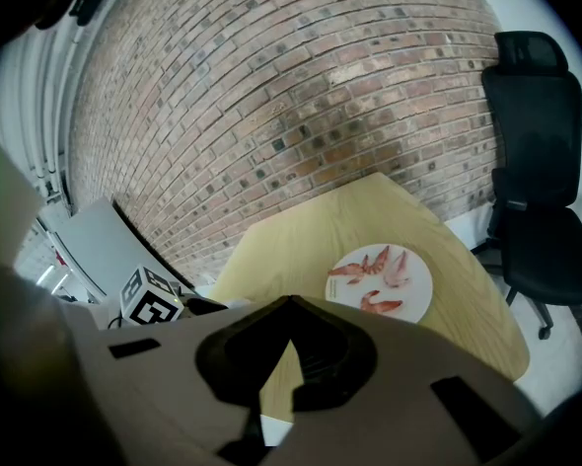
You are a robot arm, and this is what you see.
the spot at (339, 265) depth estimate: 25.8 cm.
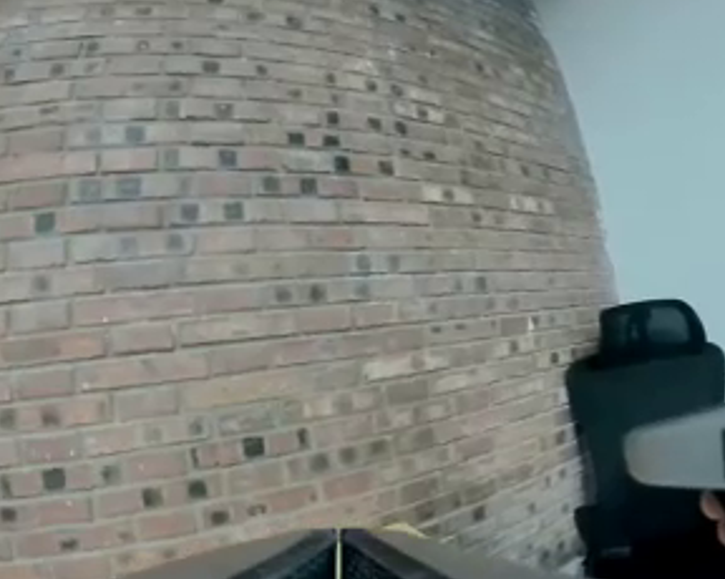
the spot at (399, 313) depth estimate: 86.9 cm.
